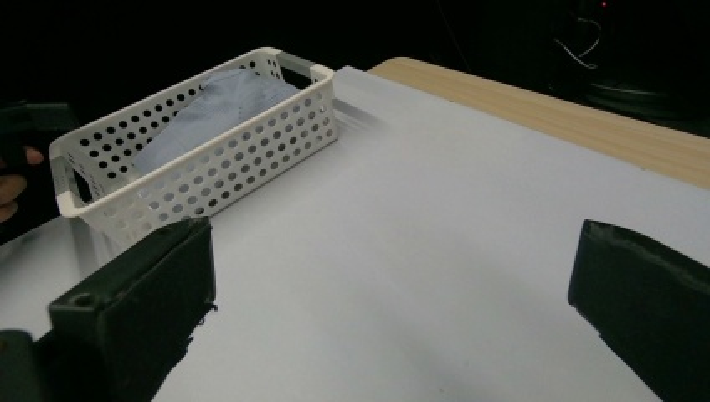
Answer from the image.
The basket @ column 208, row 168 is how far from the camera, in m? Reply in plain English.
The distance from the camera to the basket @ column 208, row 168 is 0.33 metres.

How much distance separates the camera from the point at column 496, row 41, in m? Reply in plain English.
The distance between the lens and the point at column 496, row 41 is 1.31 metres.

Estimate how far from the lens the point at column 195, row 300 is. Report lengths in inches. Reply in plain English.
The distance from the camera to the point at column 195, row 300 is 3 inches.

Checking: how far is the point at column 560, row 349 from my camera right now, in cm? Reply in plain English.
The point at column 560, row 349 lies at roughly 21 centimetres from the camera.

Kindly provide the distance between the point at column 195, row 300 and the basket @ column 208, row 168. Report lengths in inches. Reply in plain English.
As the crow flies, the point at column 195, row 300 to the basket @ column 208, row 168 is 11 inches.

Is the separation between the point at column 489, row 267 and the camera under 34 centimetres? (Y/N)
Y

